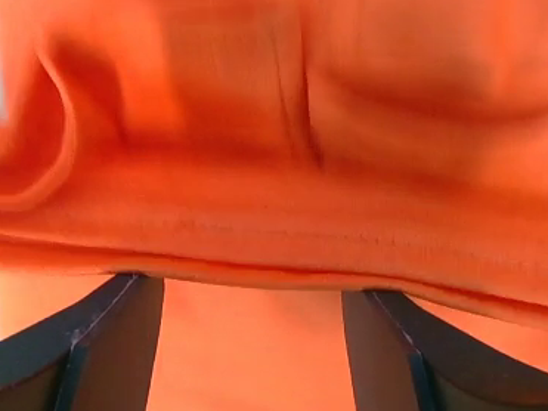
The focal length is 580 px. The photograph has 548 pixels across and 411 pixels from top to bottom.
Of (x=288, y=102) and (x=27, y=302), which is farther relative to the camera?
(x=27, y=302)

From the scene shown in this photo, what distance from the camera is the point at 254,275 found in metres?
0.14

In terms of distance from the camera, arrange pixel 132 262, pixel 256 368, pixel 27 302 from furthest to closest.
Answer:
1. pixel 27 302
2. pixel 256 368
3. pixel 132 262

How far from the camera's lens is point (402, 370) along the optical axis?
0.285 feet

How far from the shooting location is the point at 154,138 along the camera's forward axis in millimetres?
154

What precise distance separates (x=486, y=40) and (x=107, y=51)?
0.09 metres

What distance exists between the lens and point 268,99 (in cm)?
14.8

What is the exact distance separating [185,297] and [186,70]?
2.94 inches

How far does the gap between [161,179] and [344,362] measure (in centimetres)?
7.8

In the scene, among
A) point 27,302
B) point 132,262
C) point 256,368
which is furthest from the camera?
point 27,302

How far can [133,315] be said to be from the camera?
0.11 metres

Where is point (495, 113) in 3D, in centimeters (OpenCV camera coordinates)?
(5.3, -2.2, 13.9)

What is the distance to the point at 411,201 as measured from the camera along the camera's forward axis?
0.15 m

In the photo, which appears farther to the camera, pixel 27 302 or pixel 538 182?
pixel 27 302

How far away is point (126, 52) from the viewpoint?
0.491 feet

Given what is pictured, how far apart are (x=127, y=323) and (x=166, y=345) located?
8.4 centimetres

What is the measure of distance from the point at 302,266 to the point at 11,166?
0.242 ft

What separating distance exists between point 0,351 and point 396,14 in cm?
10.9

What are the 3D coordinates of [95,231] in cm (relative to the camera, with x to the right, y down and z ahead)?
(-4.2, 0.6, 13.4)

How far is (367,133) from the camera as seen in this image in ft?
0.48

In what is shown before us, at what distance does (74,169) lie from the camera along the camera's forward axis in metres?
0.14

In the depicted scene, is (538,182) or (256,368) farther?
(256,368)

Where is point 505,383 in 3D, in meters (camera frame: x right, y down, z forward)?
(0.027, 0.021, 0.068)
